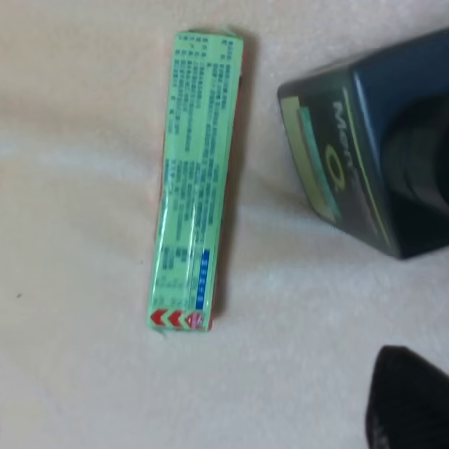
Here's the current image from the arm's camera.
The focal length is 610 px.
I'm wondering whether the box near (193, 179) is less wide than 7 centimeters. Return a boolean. True
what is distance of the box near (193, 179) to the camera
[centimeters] Roughly 25.5 centimeters.
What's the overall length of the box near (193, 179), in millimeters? My estimate is 126 millimeters.
